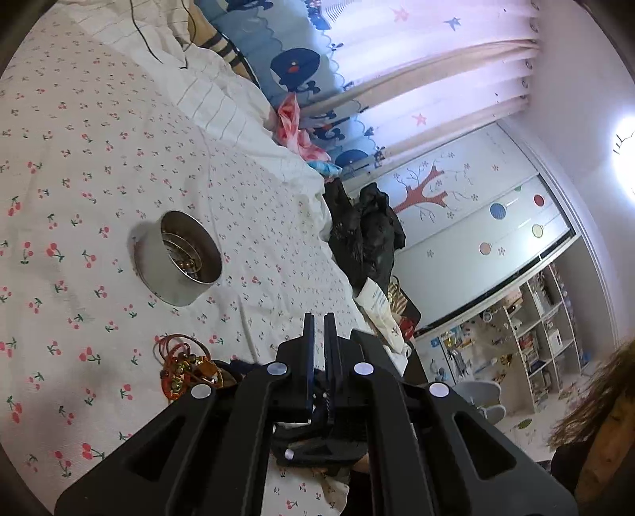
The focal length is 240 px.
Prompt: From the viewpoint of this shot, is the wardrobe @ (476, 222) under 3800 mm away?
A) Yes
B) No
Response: A

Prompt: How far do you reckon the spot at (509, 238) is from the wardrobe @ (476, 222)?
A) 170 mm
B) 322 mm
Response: B

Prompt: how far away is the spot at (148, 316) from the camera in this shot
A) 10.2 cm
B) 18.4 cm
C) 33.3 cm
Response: B

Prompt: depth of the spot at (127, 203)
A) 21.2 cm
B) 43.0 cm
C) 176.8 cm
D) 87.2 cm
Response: A

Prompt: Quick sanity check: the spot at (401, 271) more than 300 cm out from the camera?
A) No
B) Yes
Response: A

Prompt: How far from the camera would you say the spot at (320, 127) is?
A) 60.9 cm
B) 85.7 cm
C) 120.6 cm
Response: C

